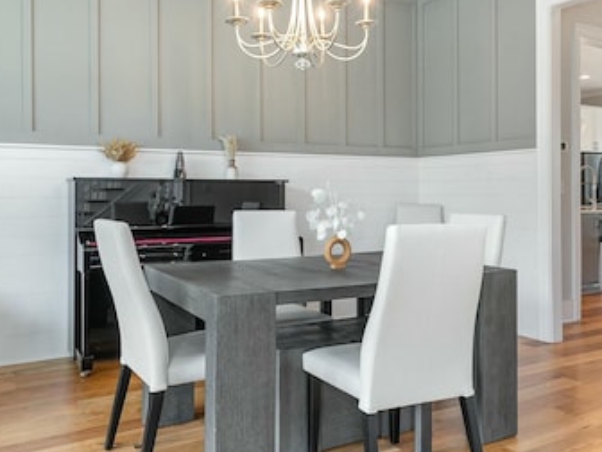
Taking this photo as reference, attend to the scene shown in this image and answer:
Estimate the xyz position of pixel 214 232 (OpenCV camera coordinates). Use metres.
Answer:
(-0.59, 0.04, 4.07)

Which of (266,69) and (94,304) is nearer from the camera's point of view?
(94,304)

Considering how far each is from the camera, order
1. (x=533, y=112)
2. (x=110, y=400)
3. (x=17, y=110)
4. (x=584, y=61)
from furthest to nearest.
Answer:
(x=584, y=61), (x=533, y=112), (x=17, y=110), (x=110, y=400)

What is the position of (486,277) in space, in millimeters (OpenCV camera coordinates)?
(804, 218, 2643)

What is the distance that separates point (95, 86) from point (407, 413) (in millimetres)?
2860

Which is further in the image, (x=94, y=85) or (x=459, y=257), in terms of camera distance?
(x=94, y=85)

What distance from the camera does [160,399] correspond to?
2.19 metres

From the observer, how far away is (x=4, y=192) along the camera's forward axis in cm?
375

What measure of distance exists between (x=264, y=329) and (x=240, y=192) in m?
2.35

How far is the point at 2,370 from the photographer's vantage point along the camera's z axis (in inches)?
145

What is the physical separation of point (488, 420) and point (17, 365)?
2.83m

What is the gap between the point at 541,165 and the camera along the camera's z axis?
4341 mm

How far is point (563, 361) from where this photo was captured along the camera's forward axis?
389cm

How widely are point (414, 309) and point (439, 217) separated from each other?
171 cm

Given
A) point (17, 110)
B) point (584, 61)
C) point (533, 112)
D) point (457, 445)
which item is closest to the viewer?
point (457, 445)

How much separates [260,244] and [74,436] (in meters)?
1.36

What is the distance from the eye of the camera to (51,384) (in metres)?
3.42

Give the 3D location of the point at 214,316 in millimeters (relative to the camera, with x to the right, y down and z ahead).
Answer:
(-289, 297, 2004)

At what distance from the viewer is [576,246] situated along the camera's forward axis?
5066mm

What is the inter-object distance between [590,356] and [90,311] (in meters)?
3.20

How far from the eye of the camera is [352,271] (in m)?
2.59

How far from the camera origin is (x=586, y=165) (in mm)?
9764
